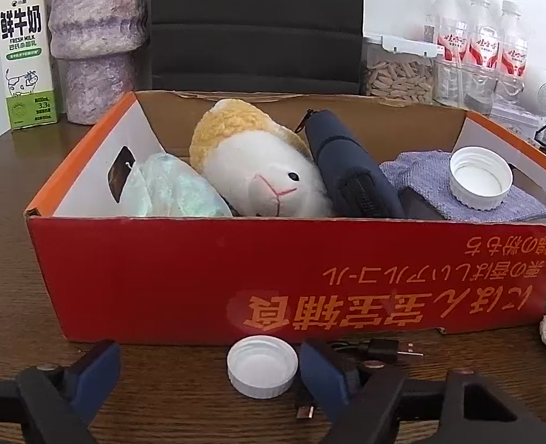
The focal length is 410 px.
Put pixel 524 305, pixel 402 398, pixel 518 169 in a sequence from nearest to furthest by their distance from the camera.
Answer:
pixel 402 398 → pixel 524 305 → pixel 518 169

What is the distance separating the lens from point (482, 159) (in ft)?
0.763

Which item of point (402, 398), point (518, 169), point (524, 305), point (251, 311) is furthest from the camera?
point (518, 169)

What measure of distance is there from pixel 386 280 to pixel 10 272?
0.711 ft

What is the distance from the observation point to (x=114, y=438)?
0.440 ft

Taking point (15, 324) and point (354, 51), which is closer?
point (15, 324)

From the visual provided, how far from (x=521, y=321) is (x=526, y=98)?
1.729 ft

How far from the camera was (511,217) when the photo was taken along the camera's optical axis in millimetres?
219

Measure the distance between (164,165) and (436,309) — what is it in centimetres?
14.2

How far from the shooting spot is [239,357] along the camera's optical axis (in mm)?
166

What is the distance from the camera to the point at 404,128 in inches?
14.77

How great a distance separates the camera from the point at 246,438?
0.464ft

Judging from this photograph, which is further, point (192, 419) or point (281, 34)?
point (281, 34)

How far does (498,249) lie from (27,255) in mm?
273

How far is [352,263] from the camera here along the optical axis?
161mm

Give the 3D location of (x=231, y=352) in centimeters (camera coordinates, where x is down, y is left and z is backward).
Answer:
(5.5, 1.7, -16.6)

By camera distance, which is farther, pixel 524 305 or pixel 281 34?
pixel 281 34

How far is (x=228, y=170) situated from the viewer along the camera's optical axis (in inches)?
8.93

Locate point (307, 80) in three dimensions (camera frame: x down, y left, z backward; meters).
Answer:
(-0.172, -0.046, -0.479)

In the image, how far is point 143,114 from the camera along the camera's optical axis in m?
0.335

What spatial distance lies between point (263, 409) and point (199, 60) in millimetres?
420

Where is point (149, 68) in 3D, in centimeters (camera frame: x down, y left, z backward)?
(-21.2, 16.2, -51.1)

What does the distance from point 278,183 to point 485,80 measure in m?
0.423
